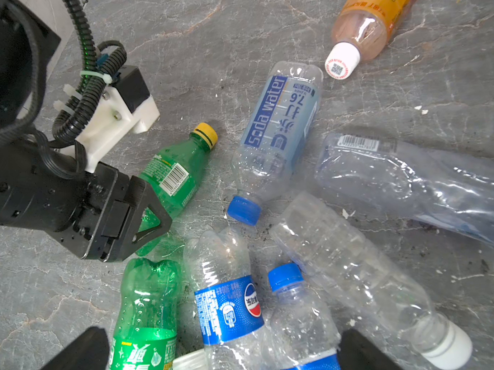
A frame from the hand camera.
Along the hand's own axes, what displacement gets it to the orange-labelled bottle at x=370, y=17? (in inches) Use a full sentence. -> Using the gripper's own axes, the move from the fingertips to the orange-labelled bottle at x=370, y=17 is 5.8 in to the right, 5.2 in up and 8.8 in forward.
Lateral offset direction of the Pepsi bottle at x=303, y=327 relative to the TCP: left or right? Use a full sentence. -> The Pepsi bottle at x=303, y=327 lies to the gripper's right.
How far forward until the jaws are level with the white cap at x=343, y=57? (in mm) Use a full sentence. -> The along-axis distance from the fingertips to the white cap at x=343, y=57 works out to 219 mm.
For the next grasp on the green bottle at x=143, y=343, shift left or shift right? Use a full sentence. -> To reach the green bottle at x=143, y=343, the hand has to go left.
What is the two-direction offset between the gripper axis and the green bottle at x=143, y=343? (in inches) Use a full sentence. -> To center the green bottle at x=143, y=343 on the tool axis, the gripper moves 2.7 in to the left and 4.5 in down.
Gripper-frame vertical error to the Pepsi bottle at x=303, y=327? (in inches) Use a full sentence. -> For the arm to point straight at the Pepsi bottle at x=303, y=327, its up/down shift in the end effector's frame is 3.1 in down.
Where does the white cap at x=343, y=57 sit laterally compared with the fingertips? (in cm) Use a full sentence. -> Measured sideways from the fingers, the position of the white cap at x=343, y=57 is 12.7 cm to the right.
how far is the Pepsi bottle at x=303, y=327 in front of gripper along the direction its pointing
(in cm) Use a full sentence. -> Along the tool axis, the Pepsi bottle at x=303, y=327 sits beyond the tool tip by 6.4 cm.
